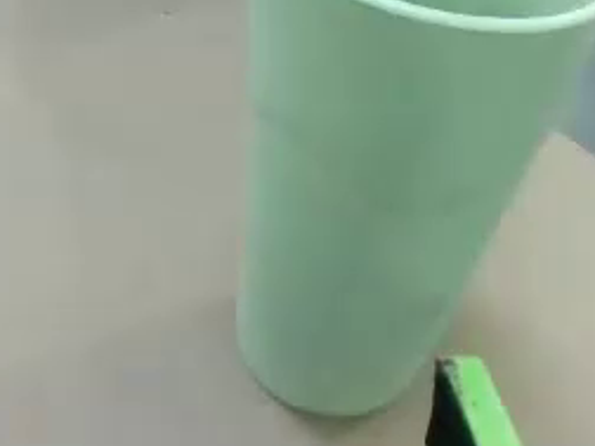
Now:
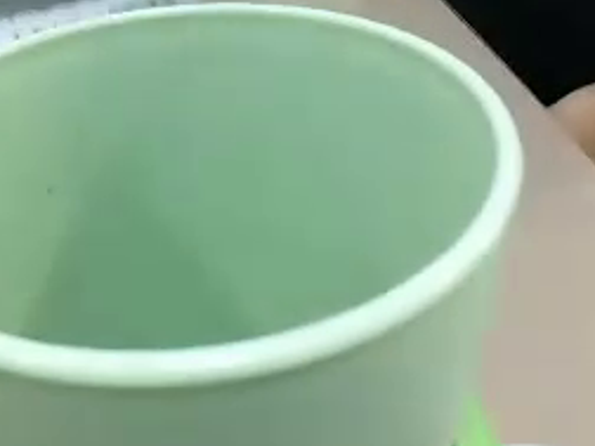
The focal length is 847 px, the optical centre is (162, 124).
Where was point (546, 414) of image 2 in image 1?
hidden
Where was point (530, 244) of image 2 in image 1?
[227, 21]
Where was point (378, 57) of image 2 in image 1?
moved
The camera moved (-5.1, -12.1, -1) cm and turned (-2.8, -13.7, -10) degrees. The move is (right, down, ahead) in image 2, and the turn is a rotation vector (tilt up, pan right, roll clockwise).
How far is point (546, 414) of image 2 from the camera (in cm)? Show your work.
In image 1: hidden, so can't triangulate
Depth ~ 34.5 cm
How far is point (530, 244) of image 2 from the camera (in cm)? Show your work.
In image 1: (227, 21)
Lens distortion: too large to triangulate
Depth ~ 41.6 cm
